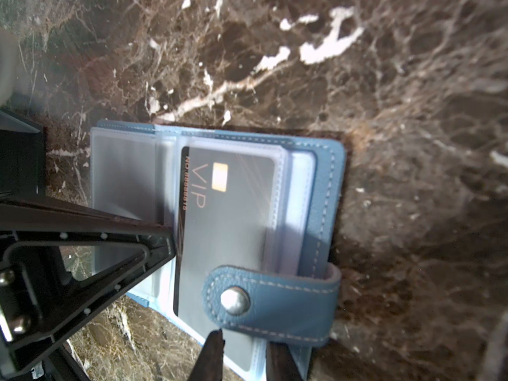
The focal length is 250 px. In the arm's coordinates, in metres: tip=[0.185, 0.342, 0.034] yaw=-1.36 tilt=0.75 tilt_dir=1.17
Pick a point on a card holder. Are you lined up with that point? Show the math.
Card holder: at (325, 186)
Where the gripper would land, going straight down: (255, 330)
Gap right in the image ≈ 0.027 m
Gap up in the image ≈ 0.056 m
Image right, in the arm's axes = (cos(yaw), sin(yaw)) = (cos(-1.36), sin(-1.36)) = (0.209, -0.978)
Image up, in the arm's axes = (-sin(yaw), cos(yaw)) = (0.978, 0.209)
Move = gap right * image right + gap up * image up = 0.027 * (0.209, -0.978) + 0.056 * (0.978, 0.209) = (0.060, -0.015) m
Target = tip + move = (0.185, 0.342) + (0.060, -0.015) = (0.245, 0.327) m
Distance to move = sqrt(0.060^2 + (-0.015)^2) = 0.062 m
Lined up (within 0.02 m)? 0.062 >= 0.02, so no
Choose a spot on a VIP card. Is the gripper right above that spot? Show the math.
VIP card: at (228, 220)
Where the gripper would land, going straight down: (255, 330)
Gap right in the image ≈ -0.014 m
Gap up in the image ≈ 0.041 m
Image right, in the arm's axes = (cos(yaw), sin(yaw)) = (cos(-1.36), sin(-1.36)) = (0.209, -0.978)
Image up, in the arm's axes = (-sin(yaw), cos(yaw)) = (0.978, 0.209)
Move = gap right * image right + gap up * image up = -0.014 * (0.209, -0.978) + 0.041 * (0.978, 0.209) = (0.037, 0.022) m
Target = tip + move = (0.185, 0.342) + (0.037, 0.022) = (0.222, 0.364) m
Distance to move = sqrt(0.037^2 + 0.022^2) = 0.043 m
Lined up (within 0.02 m)? 0.043 >= 0.02, so no
